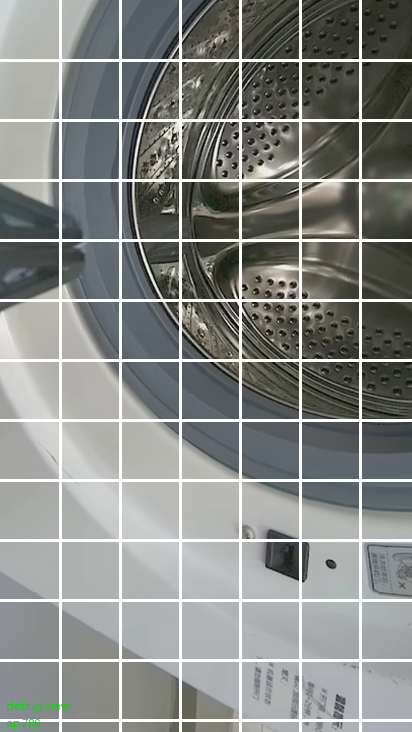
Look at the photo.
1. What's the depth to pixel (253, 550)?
0.31 metres
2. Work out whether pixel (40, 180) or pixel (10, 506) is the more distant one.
pixel (10, 506)
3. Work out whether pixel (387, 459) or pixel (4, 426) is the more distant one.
pixel (4, 426)
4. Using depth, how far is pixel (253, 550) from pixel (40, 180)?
0.27 metres
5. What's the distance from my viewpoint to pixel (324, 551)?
0.29 metres
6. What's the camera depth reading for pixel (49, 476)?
0.35 metres
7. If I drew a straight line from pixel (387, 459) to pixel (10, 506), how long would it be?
0.27 metres
